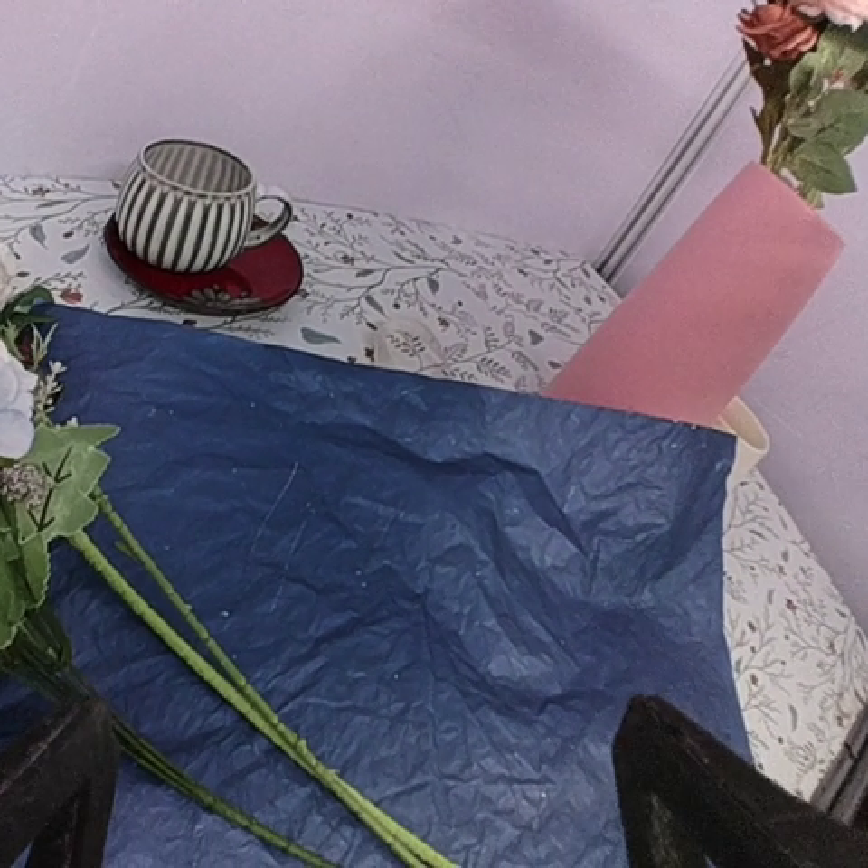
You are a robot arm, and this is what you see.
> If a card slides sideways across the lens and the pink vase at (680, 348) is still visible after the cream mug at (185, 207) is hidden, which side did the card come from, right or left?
left
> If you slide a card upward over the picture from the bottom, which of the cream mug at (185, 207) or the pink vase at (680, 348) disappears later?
the cream mug
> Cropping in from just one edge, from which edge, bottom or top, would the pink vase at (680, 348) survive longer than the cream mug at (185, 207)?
top
